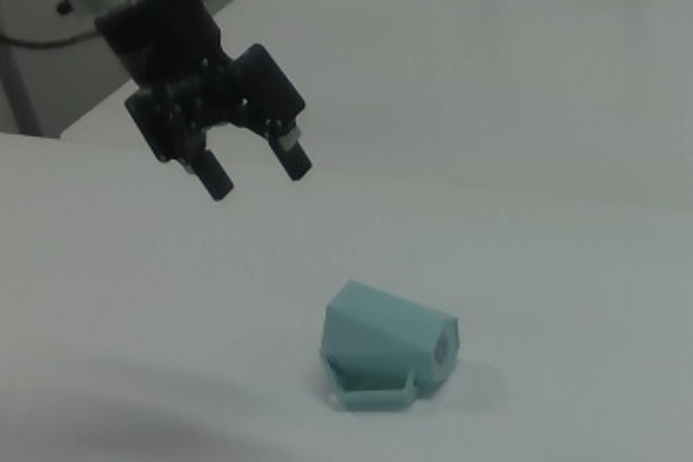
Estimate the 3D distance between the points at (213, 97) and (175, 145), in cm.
8.1
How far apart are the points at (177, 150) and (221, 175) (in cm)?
4.2
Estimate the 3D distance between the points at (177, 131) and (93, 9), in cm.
12.1
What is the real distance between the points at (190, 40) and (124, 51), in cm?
4.8
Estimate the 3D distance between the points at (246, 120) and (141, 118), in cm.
10.7
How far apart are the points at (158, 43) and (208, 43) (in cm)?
3.7
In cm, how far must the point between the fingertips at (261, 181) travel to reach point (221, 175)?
4.5
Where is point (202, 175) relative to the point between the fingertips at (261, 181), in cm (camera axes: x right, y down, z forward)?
-4.8, -0.6, 1.2
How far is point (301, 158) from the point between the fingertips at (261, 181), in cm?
5.6
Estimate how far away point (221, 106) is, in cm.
93.2
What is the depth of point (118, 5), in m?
0.90
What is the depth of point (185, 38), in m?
0.91
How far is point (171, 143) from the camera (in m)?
1.01
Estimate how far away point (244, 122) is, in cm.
93.9
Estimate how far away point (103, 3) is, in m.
0.89
